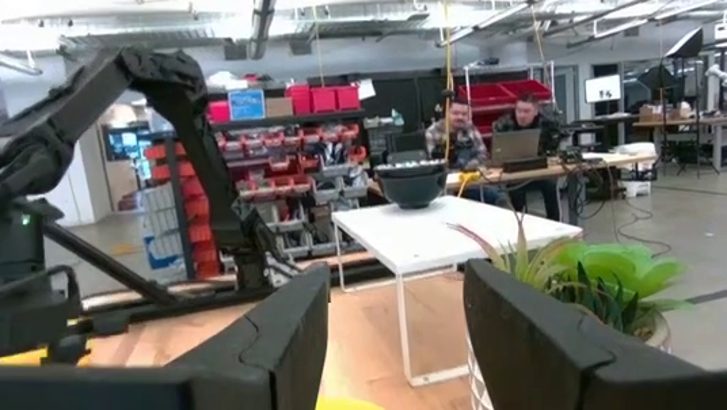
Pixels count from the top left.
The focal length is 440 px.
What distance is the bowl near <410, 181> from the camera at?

About 0.66 meters.

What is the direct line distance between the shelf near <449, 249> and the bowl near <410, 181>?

Estimated: 0.21 meters.

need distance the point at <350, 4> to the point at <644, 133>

Best guess: 3.55 meters.

